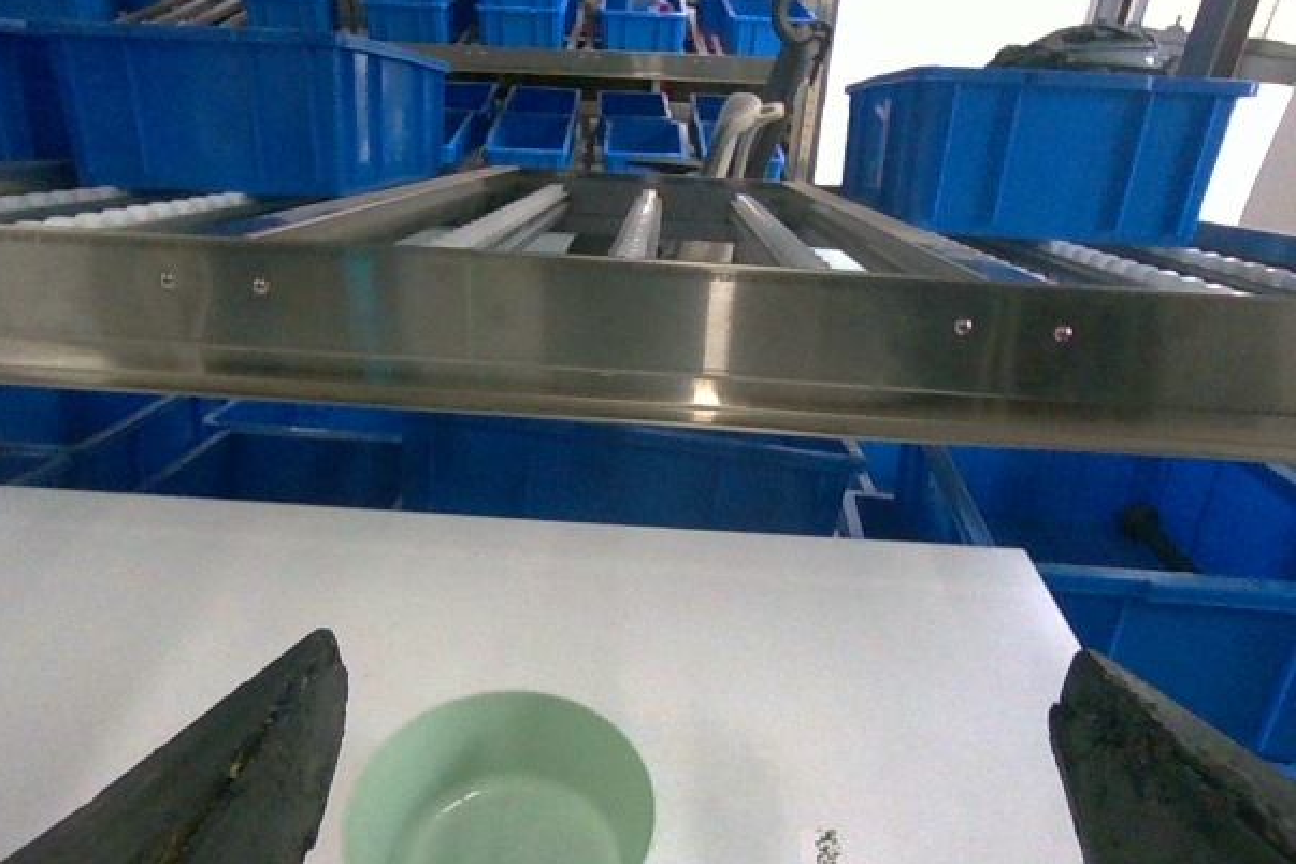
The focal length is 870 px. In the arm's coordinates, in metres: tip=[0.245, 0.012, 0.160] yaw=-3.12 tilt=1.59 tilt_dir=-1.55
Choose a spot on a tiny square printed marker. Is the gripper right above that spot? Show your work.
Tiny square printed marker: at (824, 847)
Where the gripper would land: below the picture
Gap right in the picture ≈ 0.083 m
Gap up in the picture ≈ 0.176 m
Picture right, in the arm's axes = (cos(yaw), sin(yaw)) = (cos(-3.12), sin(-3.12)) = (-1.000, -0.022)
Picture up, in the arm's axes = (-sin(yaw), cos(yaw)) = (0.022, -1.000)
Move = gap right × picture right + gap up × picture up = 0.083 × (-1.000, -0.022) + 0.176 × (0.022, -1.000) = (-0.079, -0.178) m
New position = tip + move = (0.245, 0.012) + (-0.079, -0.178) = (0.166, -0.166) m
Length of the move = √((-0.079)² + (-0.178)²) = 0.195 m
Lined up (within 0.02 m)? 0.195 ≥ 0.02, so no
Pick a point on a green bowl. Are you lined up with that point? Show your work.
Green bowl: at (497, 819)
Where the gripper would land: below the picture
Gap right in the picture ≈ -0.062 m
Gap up in the picture ≈ 0.181 m
Picture right, in the arm's axes = (cos(yaw), sin(yaw)) = (cos(-3.12), sin(-3.12)) = (-1.000, -0.022)
Picture up, in the arm's axes = (-sin(yaw), cos(yaw)) = (0.022, -1.000)
Move = gap right × picture right + gap up × picture up = -0.062 × (-1.000, -0.022) + 0.181 × (0.022, -1.000) = (0.066, -0.180) m
New position = tip + move = (0.245, 0.012) + (0.066, -0.180) = (0.311, -0.168) m
Length of the move = √(0.066² + (-0.180)²) = 0.192 m
Lined up (within 0.02 m)? 0.192 ≥ 0.02, so no
